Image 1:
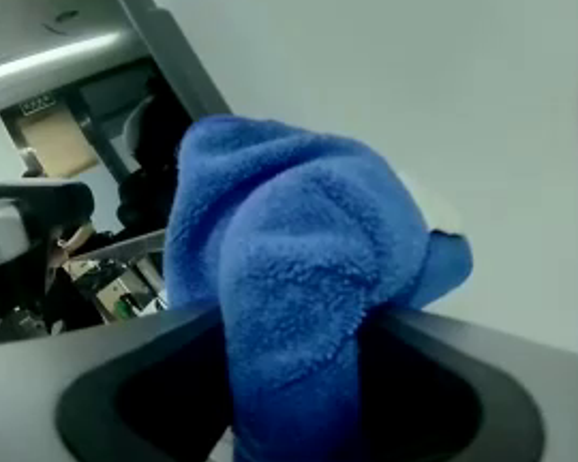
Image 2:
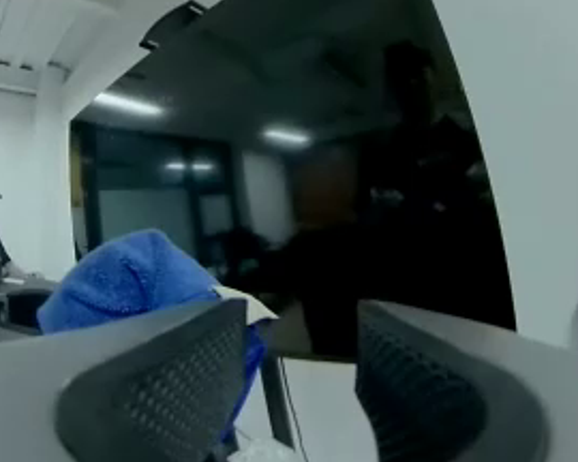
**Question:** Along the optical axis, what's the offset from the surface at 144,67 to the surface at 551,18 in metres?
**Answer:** About -0.22 meters.

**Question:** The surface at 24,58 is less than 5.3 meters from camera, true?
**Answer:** yes

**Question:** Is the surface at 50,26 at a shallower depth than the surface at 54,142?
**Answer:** yes

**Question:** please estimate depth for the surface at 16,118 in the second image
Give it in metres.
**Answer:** It's about 2.44 meters away.

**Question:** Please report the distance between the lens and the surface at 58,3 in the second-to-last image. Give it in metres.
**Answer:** Looks like 1.73 meters.

